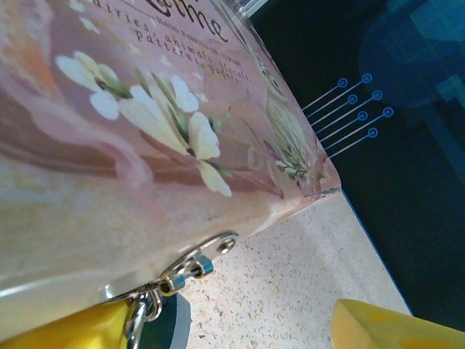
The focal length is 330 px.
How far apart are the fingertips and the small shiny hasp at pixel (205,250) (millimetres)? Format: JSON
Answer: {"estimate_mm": 25}
